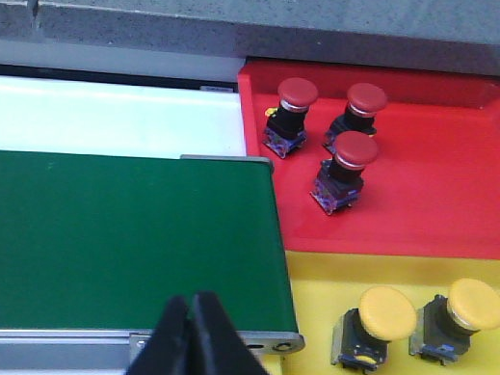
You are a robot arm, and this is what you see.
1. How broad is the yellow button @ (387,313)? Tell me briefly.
Maybe 36 millimetres.
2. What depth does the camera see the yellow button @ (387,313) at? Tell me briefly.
312 millimetres or so.
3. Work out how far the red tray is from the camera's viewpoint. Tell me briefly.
It's 480 millimetres away.
